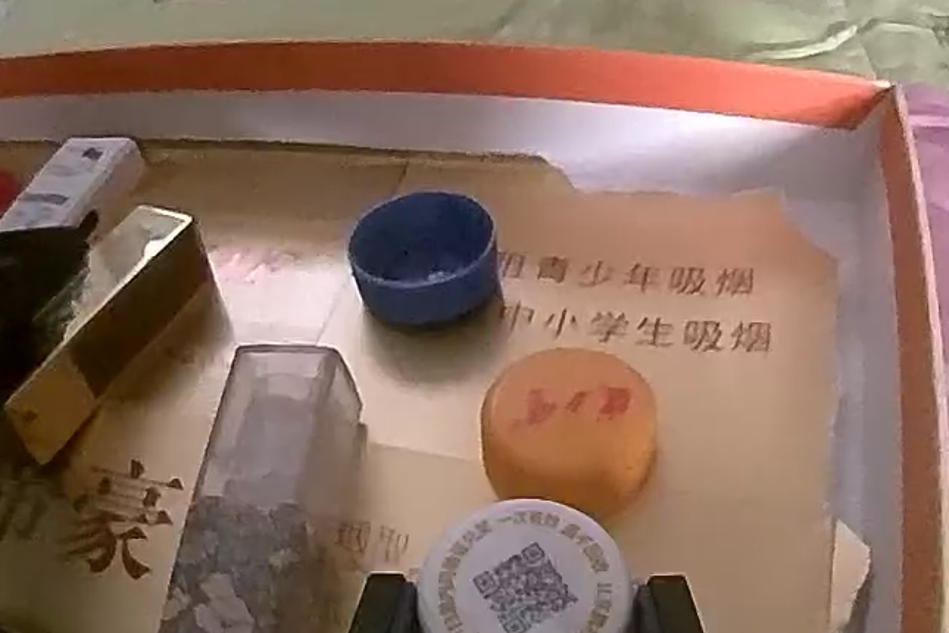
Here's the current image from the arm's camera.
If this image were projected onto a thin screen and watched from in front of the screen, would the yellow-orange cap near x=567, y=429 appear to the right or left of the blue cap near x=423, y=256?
right
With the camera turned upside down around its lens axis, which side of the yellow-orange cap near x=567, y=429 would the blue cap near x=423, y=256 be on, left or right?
right
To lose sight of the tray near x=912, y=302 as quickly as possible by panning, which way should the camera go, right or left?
left
